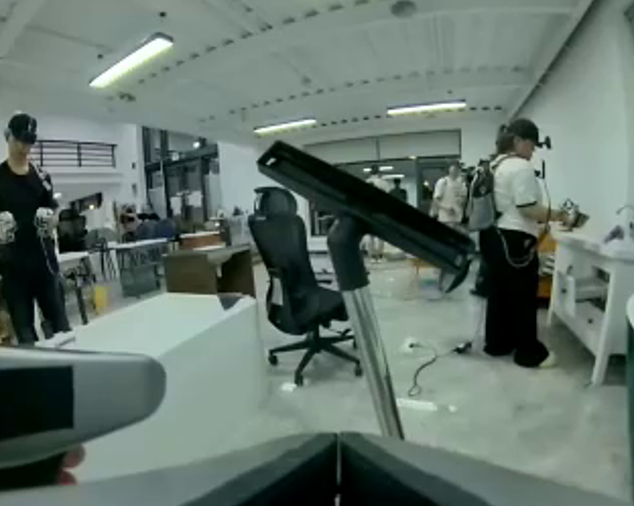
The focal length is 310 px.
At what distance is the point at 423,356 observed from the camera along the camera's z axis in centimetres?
191.0

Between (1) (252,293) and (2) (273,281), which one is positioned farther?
(1) (252,293)

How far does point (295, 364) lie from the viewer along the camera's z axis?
6.457 ft

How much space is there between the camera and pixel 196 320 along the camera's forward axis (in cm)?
134.5

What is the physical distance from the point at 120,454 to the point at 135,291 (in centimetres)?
408.9

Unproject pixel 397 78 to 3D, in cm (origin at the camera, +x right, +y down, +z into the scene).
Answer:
(115.1, -262.3, 417.9)

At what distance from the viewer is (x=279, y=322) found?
177.4cm

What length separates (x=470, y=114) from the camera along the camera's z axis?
426.2 cm

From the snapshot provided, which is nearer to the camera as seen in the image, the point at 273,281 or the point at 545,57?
the point at 273,281

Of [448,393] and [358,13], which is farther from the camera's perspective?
[358,13]

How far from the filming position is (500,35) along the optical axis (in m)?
2.751

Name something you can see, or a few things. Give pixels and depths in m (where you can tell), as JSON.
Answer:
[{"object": "nozzle", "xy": [358, 206], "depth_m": 0.346}, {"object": "wand", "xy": [385, 368]}]

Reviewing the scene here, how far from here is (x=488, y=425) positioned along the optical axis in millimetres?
1168

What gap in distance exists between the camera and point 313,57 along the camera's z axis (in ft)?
11.553

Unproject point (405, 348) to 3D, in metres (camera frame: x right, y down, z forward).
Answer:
(0.627, 0.679, 2.057)

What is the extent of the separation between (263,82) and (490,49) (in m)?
3.059

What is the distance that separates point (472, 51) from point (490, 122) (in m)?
1.303

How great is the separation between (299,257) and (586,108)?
302.2cm
